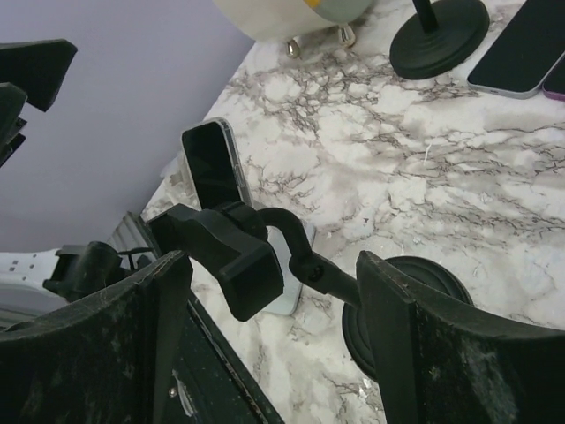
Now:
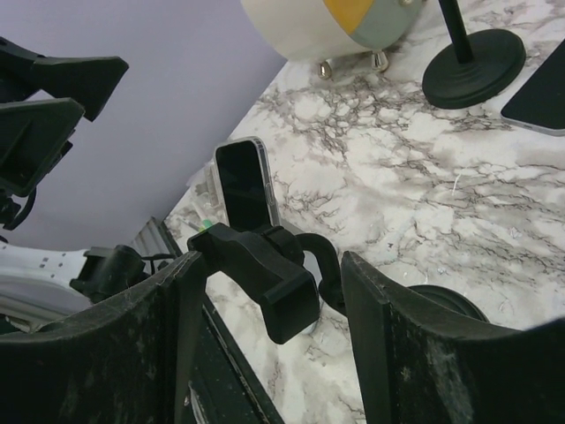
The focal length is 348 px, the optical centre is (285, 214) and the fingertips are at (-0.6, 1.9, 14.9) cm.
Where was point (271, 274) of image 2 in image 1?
[230, 250]
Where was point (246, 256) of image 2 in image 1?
[205, 234]
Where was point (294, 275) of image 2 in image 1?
[253, 248]
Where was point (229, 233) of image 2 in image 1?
[188, 212]
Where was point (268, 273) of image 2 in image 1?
[227, 249]
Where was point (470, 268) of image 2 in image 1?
[444, 236]
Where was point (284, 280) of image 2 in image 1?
[242, 254]
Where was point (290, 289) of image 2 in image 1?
[248, 263]
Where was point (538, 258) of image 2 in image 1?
[508, 221]
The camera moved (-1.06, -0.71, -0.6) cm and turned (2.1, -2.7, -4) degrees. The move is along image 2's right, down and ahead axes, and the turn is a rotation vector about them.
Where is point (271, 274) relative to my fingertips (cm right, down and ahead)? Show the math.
Same point in image 1: (230, 250)
Lens distortion: small
With the camera's turn undone = (230, 250) rotated by (-2.1, 2.7, 4) degrees = (244, 259)
Shift in x = 244 - 271 = -27 px
Pixels from centre = 244 - 285 = -41 px
Depth = (focal length * move right - pixels from centre * move ahead) / shift = (348 * (-1.06) - (-41) * (-0.6)) / (-27) = (-368.88 - 24.6) / (-27) = -393.48 / (-27) = 14.6 cm
Right of the camera = (x - centre x) * depth / focal length = (271 - 285) * 14.6 / 348 = -0.6 cm
Down from the camera = (y - centre y) * depth / focal length = (274 - 214) * 14.6 / 348 = 2.5 cm
Offset = (right, down, depth) - fingertips = (-0.6, 2.5, 14.6) - (-0.6, 1.9, 14.9) = (0.0, 0.6, -0.3) cm
Between the fingers? yes
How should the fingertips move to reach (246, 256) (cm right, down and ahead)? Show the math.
Same point in image 1: (205, 234)
Lens distortion: small
With the camera's turn undone = (205, 234) rotated by (-2.1, 2.7, 4) degrees = (220, 242)
Shift in x = 220 - 246 = -26 px
Pixels from centre = 220 - 285 = -65 px
Depth = (focal length * move right - pixels from centre * move ahead) / shift = (348 * (-1.06) - (-65) * (-0.6)) / (-26) = (-368.88 - 39) / (-26) = -407.88 / (-26) = 15.7 cm
Right of the camera = (x - centre x) * depth / focal length = (246 - 285) * 15.7 / 348 = -1.8 cm
Down from the camera = (y - centre y) * depth / focal length = (256 - 214) * 15.7 / 348 = 1.9 cm
Offset = (right, down, depth) - fingertips = (-1.8, 1.9, 15.7) - (-0.6, 1.9, 14.9) = (-1.2, 0.0, 0.8) cm
Between the fingers? maybe
